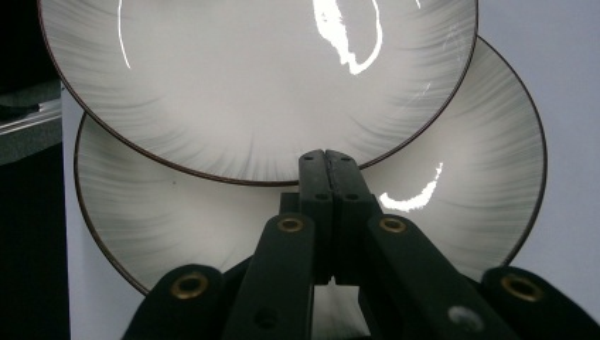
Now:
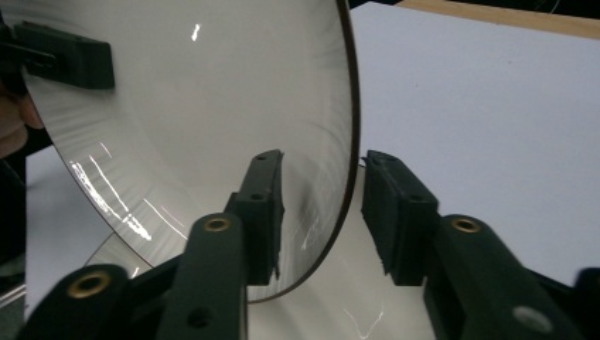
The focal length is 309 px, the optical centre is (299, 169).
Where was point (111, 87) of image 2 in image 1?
moved
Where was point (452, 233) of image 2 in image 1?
on the gripper
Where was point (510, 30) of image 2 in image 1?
out of view
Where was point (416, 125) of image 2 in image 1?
[498, 15]
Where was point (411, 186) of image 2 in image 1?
on the gripper
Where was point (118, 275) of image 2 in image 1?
on the gripper
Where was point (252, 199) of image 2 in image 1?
on the gripper
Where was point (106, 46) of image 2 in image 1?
moved
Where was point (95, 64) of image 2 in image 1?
moved
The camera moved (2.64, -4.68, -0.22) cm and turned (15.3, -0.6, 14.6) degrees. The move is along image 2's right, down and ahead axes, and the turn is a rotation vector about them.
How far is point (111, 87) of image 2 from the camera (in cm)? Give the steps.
Same point in image 1: it moved, so can't triangulate
Estimated depth ≈ 15.4 cm
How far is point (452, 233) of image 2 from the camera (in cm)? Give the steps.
Same point in image 1: it moves with the camera, so can't triangulate
Estimated depth ≈ 6.4 cm
